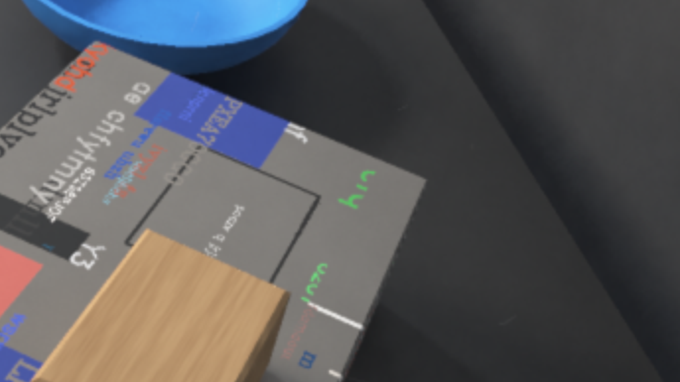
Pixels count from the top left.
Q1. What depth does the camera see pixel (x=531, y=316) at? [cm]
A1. 40.2 cm

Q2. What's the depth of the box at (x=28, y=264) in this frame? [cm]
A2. 27.4 cm

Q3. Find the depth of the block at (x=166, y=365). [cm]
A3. 22.0 cm

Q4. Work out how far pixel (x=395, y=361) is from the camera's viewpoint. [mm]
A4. 369 mm

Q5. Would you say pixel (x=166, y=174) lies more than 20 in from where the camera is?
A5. Nope

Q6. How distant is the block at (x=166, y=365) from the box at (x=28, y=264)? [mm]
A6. 75 mm

